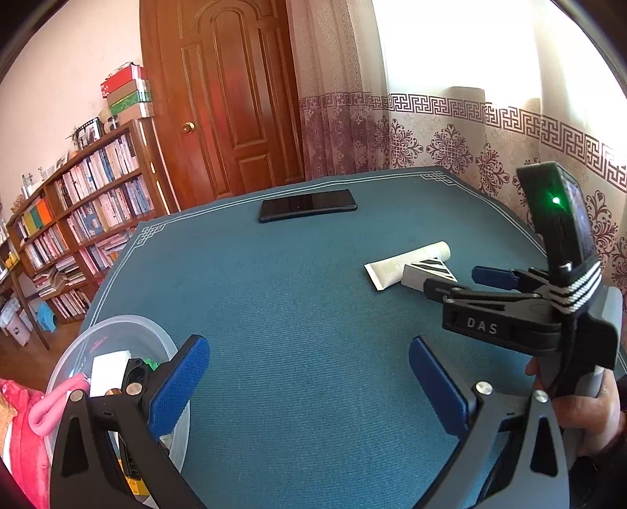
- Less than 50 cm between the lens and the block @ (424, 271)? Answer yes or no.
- Yes.
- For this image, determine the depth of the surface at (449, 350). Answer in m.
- 0.178 m.
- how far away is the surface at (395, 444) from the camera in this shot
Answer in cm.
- 13.0 cm.
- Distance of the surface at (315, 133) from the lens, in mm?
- 803 mm.
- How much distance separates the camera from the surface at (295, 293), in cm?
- 26.0 cm.
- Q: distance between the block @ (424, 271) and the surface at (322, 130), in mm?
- 754 mm.
